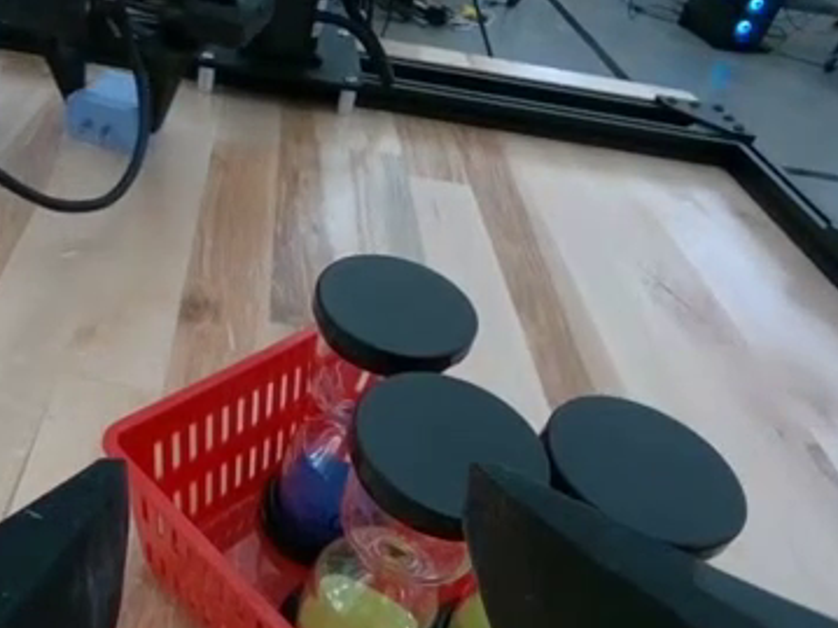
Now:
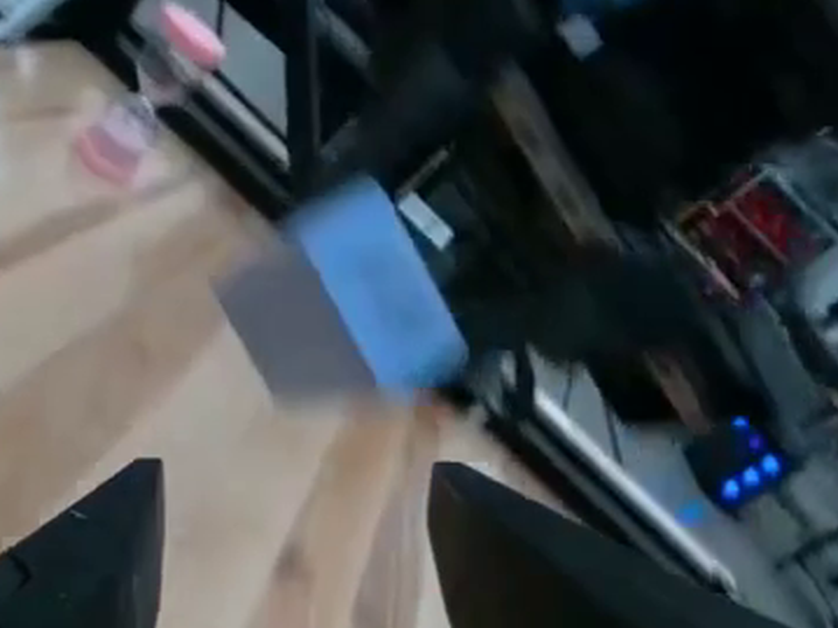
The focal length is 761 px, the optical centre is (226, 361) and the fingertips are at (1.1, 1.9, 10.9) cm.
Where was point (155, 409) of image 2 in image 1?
[13, 260]
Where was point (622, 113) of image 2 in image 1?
out of view
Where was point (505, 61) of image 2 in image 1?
out of view
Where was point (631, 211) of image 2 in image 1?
out of view
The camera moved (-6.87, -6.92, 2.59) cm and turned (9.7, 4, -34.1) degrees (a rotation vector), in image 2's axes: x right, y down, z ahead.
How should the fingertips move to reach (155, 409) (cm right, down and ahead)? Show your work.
Match in image 1: (13, 260)
Lens distortion: small
Without the rotation = (13, 260) rotated by (-9.7, -4, 34.1) degrees = (19, 264)
Shift in y = 264 − 409 = -145 px
Pixels from centre = 264 − 361 = -97 px
Depth = (focal length × move down − pixels from centre × move ahead) / shift = (761 × (-6.92) − (-97) × 2.59) / (-145) = (-5266.12 − (-251.23)) / (-145) = -5014.89 / (-145) = 34.6 cm
Right of the camera = (x − centre x) × depth / focal length = (155 − 226) × 34.6 / 761 = -3.2 cm
Down from the camera = (y − centre y) × depth / focal length = (409 − 361) × 34.6 / 761 = 2.2 cm
From the fingertips = (right, down, depth) − fingertips = (-3.2, 2.2, 34.6) − (1.1, 1.9, 10.9) = (-4.3, 0.3, 23.7) cm
If I closed now, would that point be between the fingertips? no
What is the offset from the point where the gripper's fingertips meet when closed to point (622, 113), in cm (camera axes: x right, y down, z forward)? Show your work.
Match in image 1: out of view, so can't triangulate
Estimated depth ≈ 19.8 cm
Right of the camera = (x − centre x) × depth / focal length = (622 − 226) × 19.8 / 761 = 10.3 cm
Down from the camera = (y − centre y) × depth / focal length = (113 − 361) × 19.8 / 761 = -6.5 cm
From the fingertips = (right, down, depth) − fingertips = (10.3, -6.5, 19.8) − (1.1, 1.9, 10.9) = (9.2, -8.4, 8.9) cm
If I closed now, would that point be between the fingertips? no
